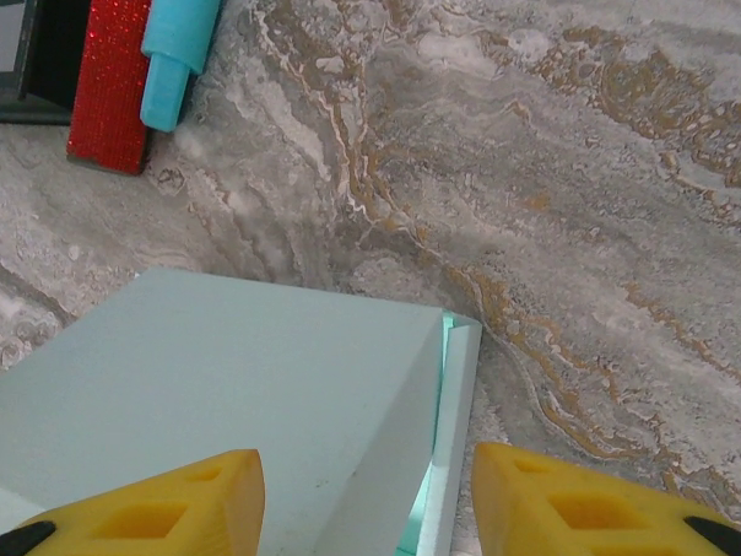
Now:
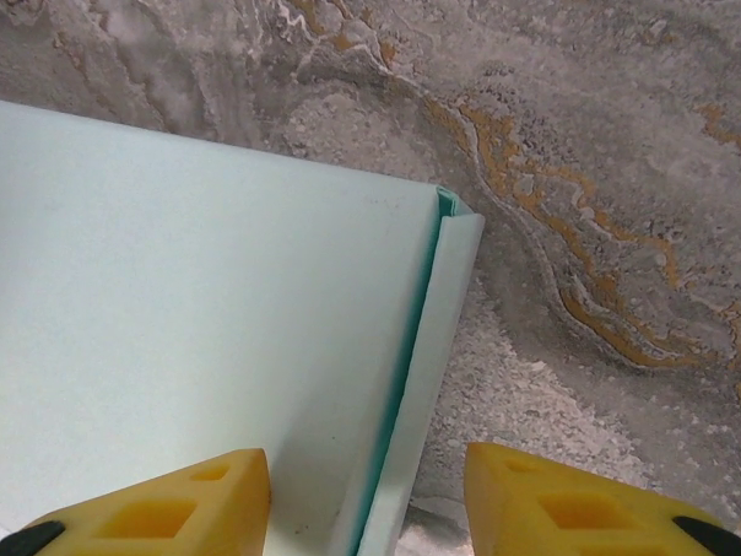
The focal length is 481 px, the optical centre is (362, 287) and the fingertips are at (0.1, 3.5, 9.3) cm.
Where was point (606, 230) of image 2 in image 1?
[569, 360]
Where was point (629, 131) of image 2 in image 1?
[580, 296]
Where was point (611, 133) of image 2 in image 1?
[569, 296]
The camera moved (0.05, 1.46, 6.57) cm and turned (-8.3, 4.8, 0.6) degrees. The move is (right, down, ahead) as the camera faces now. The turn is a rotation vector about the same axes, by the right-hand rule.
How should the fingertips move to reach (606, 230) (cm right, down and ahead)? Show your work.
Match in image 1: (569, 360)
Lens distortion: small
With the camera's turn undone = (569, 360) rotated by (8.3, -4.8, -0.6) degrees = (521, 287)
Shift in x = 521 − 606 = -85 px
Pixels from centre = 521 − 362 = 159 px
Depth = (focal length × move right − pixels from centre × move ahead) ÷ shift = (481 × 0.05 − 159 × 6.57) ÷ (-85) = (24.05 − 1044.63) ÷ (-85) = -1020.58 ÷ (-85) = 12.0 cm
Right of the camera = (x − centre x) × depth ÷ focal length = (606 − 362) × 12.0 ÷ 481 = 6.1 cm
Down from the camera = (y − centre y) × depth ÷ focal length = (230 − 287) × 12.0 ÷ 481 = -1.4 cm
From the fingertips = (right, down, depth) − fingertips = (6.1, -1.4, 12.0) − (0.1, 3.5, 9.3) = (6.0, -4.9, 2.7) cm
Between the fingers? no
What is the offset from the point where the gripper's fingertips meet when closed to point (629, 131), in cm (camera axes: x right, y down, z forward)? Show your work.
Match in image 1: (580, 296)
Lens distortion: small
With the camera's turn undone = (580, 296) rotated by (8.3, -4.8, -0.6) degrees = (534, 225)
Shift in x = 534 − 629 = -95 px
Pixels from centre = 534 − 362 = 172 px
Depth = (focal length × move right − pixels from centre × move ahead) ÷ shift = (481 × 0.05 − 172 × 6.57) ÷ (-95) = (24.05 − 1130.04) ÷ (-95) = -1105.99 ÷ (-95) = 11.6 cm
Right of the camera = (x − centre x) × depth ÷ focal length = (629 − 362) × 11.6 ÷ 481 = 6.4 cm
Down from the camera = (y − centre y) × depth ÷ focal length = (131 − 287) × 11.6 ÷ 481 = -3.8 cm
From the fingertips = (right, down, depth) − fingertips = (6.4, -3.8, 11.6) − (0.1, 3.5, 9.3) = (6.3, -7.3, 2.3) cm
Between the fingers? no
